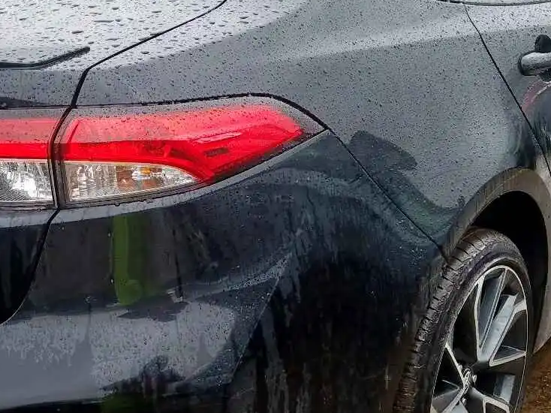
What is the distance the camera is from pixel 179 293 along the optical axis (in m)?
1.41

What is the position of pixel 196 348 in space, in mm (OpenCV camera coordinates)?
(-128, 230, 1415)

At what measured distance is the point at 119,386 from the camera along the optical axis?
1.39 m

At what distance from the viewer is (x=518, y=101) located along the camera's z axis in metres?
2.07

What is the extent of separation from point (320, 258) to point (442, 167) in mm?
393

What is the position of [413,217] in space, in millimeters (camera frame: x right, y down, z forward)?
(264, 22, 1737)

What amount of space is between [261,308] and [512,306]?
959mm

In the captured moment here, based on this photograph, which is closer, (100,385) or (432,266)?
(100,385)

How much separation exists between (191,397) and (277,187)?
38 centimetres

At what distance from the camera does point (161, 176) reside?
4.60 ft

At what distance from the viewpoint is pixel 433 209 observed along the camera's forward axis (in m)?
1.78

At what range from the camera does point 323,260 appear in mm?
1567

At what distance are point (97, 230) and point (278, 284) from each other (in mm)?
324

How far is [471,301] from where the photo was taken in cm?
200

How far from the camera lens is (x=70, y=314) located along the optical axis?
1.41 metres

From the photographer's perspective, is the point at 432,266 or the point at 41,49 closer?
the point at 41,49

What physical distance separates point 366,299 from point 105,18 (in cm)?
71

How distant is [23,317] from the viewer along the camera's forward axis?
1.42m

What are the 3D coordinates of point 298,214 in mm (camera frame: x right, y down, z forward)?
(38, 14, 1525)

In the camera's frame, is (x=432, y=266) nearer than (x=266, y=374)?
No

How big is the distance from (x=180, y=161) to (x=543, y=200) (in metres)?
1.14
